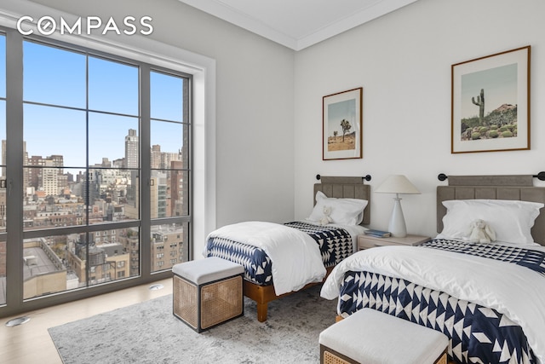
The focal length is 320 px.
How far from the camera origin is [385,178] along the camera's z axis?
12.1 feet

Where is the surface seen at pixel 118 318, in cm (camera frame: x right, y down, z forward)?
(-125, 111, 260)

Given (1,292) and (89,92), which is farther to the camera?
(89,92)

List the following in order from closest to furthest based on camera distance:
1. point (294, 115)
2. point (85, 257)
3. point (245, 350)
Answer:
point (245, 350) → point (85, 257) → point (294, 115)

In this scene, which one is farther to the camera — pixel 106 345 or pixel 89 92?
pixel 89 92

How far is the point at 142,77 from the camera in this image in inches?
135

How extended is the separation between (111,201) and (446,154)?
3426mm

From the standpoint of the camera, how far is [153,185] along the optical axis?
11.6 ft

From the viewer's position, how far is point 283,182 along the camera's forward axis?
4582mm

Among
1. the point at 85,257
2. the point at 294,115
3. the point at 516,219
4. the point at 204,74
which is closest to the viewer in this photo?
the point at 516,219

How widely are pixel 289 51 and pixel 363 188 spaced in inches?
90.5

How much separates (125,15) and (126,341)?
2.86 metres

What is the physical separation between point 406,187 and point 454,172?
1.62 ft

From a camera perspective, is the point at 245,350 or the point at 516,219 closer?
the point at 245,350

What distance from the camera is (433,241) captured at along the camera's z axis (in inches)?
105

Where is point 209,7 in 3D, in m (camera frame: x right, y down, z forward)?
(-0.69, -1.92, 3.52)

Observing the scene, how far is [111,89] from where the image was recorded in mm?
3273

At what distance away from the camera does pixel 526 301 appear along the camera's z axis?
4.84ft

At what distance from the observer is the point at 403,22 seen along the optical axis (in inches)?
138

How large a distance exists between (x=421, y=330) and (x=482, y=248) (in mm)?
1129

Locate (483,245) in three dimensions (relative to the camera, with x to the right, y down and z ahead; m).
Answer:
(1.60, 0.48, 2.43)

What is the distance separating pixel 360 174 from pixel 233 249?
1.95 meters

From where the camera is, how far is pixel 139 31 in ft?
10.4
